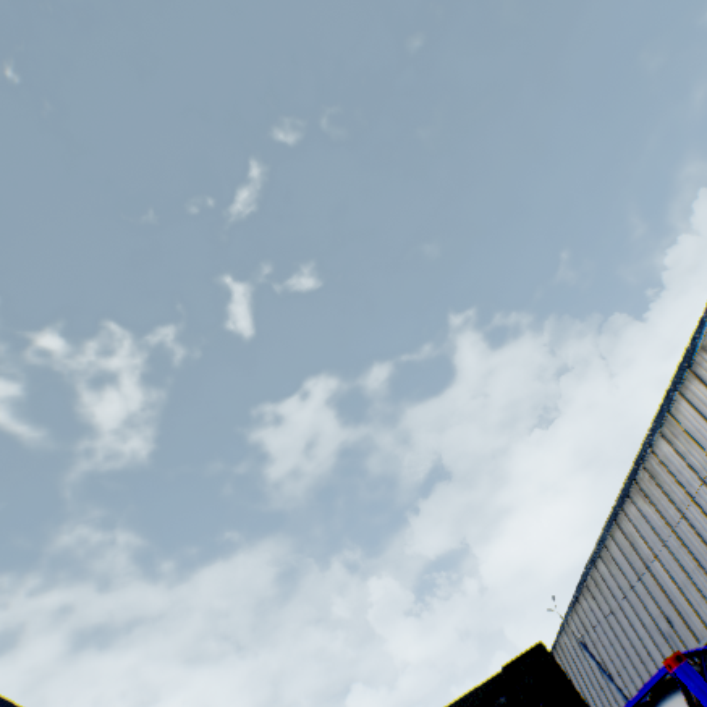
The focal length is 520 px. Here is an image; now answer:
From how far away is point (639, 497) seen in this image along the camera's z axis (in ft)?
93.6

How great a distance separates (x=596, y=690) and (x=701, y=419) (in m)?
28.8

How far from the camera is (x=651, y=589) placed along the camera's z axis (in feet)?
96.1

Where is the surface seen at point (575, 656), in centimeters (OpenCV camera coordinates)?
(1848, 2533, 4186)

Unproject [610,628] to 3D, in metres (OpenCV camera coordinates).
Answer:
(17.76, 19.08, 34.69)

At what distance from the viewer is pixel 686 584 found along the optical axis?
2611 centimetres

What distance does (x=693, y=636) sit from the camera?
2628cm

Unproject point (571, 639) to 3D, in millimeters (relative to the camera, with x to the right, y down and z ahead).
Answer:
(18157, 23915, 41796)

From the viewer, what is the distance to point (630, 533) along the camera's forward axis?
99.1 feet

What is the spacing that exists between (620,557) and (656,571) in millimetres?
3383

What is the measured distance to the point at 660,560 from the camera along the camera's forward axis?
91.3ft

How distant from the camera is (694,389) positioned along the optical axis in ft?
75.0

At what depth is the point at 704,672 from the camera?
6858mm

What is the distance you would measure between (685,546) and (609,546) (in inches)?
306

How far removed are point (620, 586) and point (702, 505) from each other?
1179 centimetres

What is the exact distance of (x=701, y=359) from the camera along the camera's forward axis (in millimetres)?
22138
